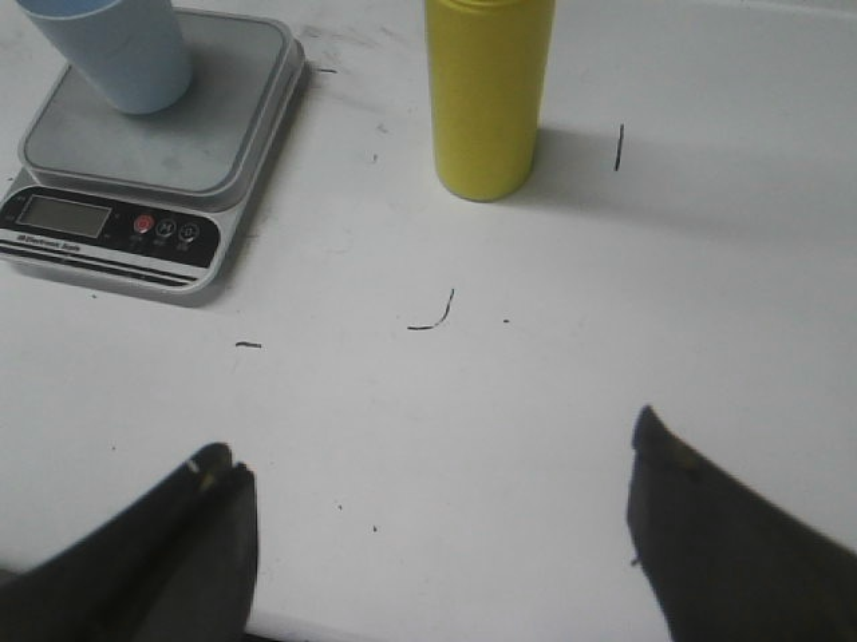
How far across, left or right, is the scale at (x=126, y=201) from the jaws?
About 7.3 in to the left, I think.
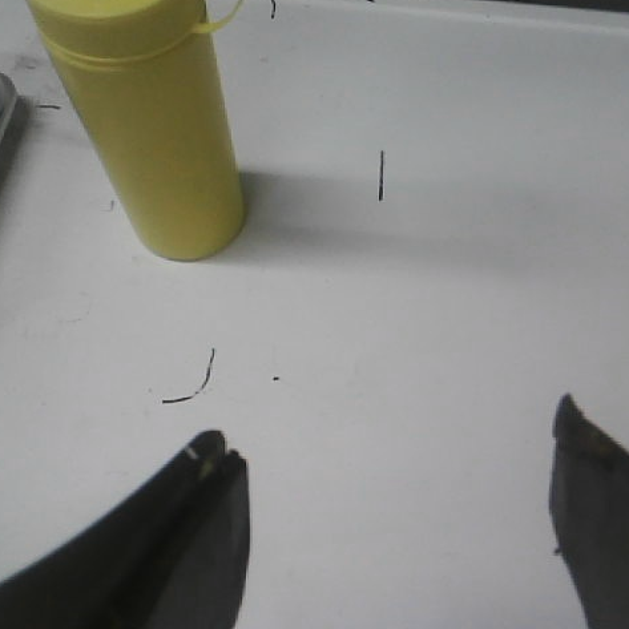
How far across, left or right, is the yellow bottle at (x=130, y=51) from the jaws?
About 3.7 in to the left, I think.
